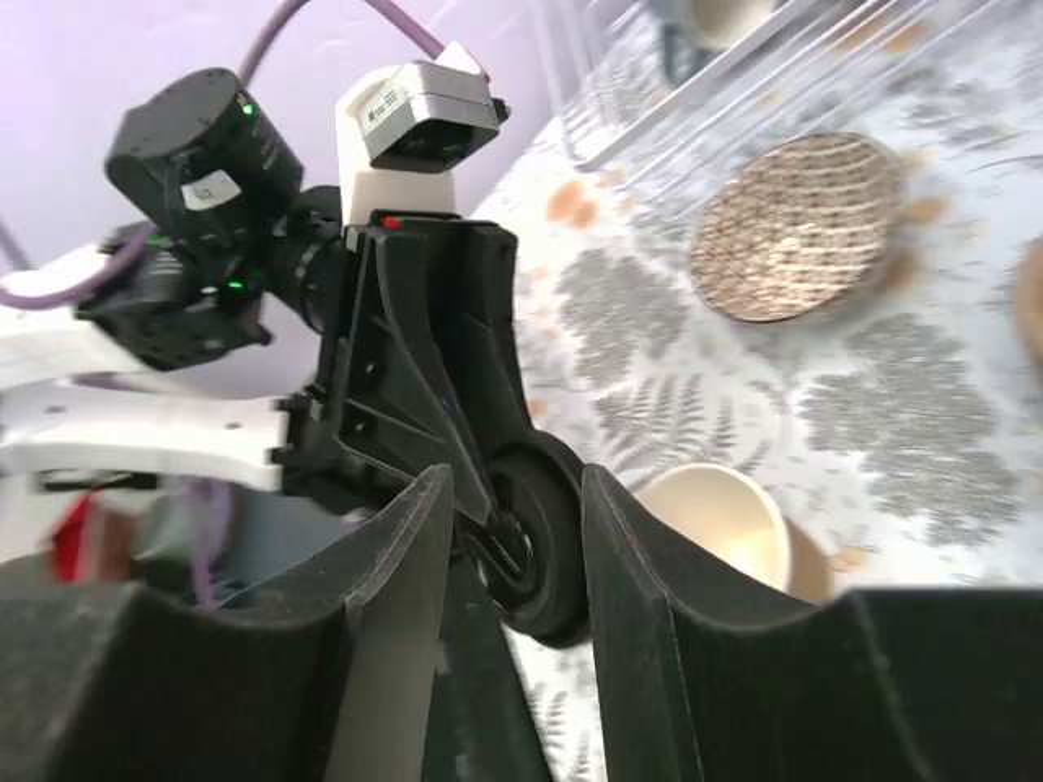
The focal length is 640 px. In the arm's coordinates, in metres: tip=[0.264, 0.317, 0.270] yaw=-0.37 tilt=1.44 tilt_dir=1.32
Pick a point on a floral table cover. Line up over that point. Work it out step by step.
Floral table cover: at (888, 422)
Spot straight below the gripper: (867, 631)
Gap right in the image ≈ 0.038 m
Gap up in the image ≈ 0.102 m
Image right, in the arm's axes = (cos(yaw), sin(yaw)) = (cos(-0.37), sin(-0.37)) = (0.932, -0.362)
Image up, in the arm's axes = (-sin(yaw), cos(yaw)) = (0.362, 0.932)
Move = gap right × image right + gap up × image up = 0.038 × (0.932, -0.362) + 0.102 × (0.362, 0.932) = (0.072, 0.081) m
Target = tip + move = (0.264, 0.317) + (0.072, 0.081) = (0.336, 0.398) m
Length of the move = √(0.072² + 0.081²) = 0.108 m
Lined up already (within 0.02 m)? 0.108 ≥ 0.02, so no
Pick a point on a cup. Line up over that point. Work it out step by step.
Cup: at (708, 504)
Spot straight below the gripper: (867, 631)
Gap right in the image ≈ -0.040 m
Gap up in the image ≈ 0.056 m
Image right, in the arm's axes = (cos(yaw), sin(yaw)) = (cos(-0.37), sin(-0.37)) = (0.932, -0.362)
Image up, in the arm's axes = (-sin(yaw), cos(yaw)) = (0.362, 0.932)
Move = gap right × image right + gap up × image up = -0.040 × (0.932, -0.362) + 0.056 × (0.362, 0.932) = (-0.017, 0.067) m
Target = tip + move = (0.264, 0.317) + (-0.017, 0.067) = (0.247, 0.384) m
Length of the move = √((-0.017)² + 0.067²) = 0.069 m
Lined up already (within 0.02 m)? 0.069 ≥ 0.02, so no
